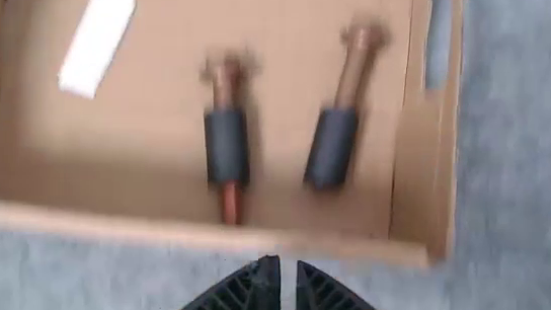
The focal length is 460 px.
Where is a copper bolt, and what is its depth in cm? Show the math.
Pixel: (364, 37)
Opposite edges: (354, 107), (365, 21)
Apparent size = √((365 − 354)² + (107 − 21)²) = 87 px
Real size ≈ 3.7 cm
Distance from the camera = focal length × real size ÷ apparent size = 460 × 3.7 ÷ 87 = 19.6 cm
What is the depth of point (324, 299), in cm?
11.8
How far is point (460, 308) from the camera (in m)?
0.203
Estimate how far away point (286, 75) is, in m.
0.210
